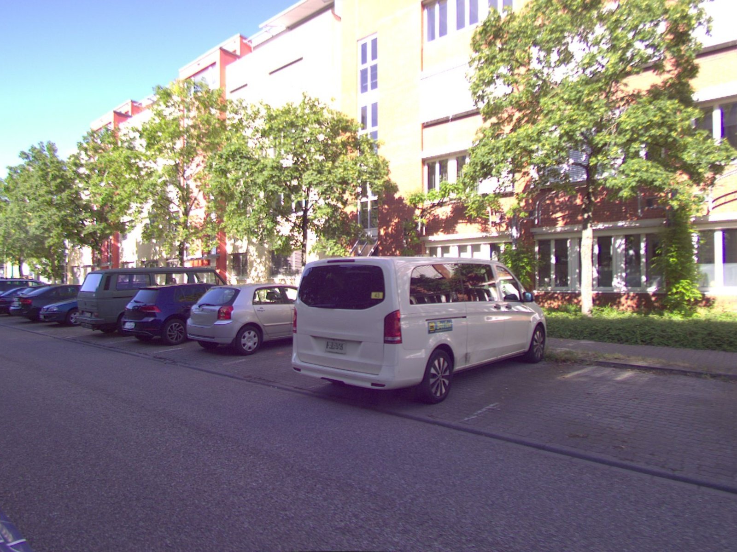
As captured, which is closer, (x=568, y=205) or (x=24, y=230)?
(x=568, y=205)

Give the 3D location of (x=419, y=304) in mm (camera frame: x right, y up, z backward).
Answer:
(604, -327, -5498)

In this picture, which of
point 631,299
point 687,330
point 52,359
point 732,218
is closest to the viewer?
point 52,359

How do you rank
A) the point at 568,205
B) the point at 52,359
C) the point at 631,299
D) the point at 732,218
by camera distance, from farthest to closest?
the point at 568,205, the point at 631,299, the point at 732,218, the point at 52,359

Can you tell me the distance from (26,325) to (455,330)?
58.1 ft

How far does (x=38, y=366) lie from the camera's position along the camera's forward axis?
831 cm

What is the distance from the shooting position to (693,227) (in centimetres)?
1384

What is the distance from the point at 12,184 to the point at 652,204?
50047mm

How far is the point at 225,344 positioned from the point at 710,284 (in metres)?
14.0

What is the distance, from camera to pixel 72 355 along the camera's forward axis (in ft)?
32.2

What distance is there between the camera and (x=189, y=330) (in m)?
9.65

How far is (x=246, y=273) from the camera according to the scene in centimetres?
2772

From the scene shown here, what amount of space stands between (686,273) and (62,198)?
3661 cm

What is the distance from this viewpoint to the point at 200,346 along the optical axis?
10384 millimetres

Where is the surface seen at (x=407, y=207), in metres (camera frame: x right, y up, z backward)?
(1.59, 2.72, -18.84)

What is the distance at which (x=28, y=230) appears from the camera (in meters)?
34.9

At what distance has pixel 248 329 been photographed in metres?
9.37

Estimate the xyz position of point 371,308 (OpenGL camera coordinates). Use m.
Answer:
(0.03, -0.36, -5.35)

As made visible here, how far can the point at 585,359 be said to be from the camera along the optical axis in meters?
8.40

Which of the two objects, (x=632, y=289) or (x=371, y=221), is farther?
(x=371, y=221)

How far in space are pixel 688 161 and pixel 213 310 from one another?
10346 millimetres

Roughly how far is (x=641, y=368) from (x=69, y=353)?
11.4 m
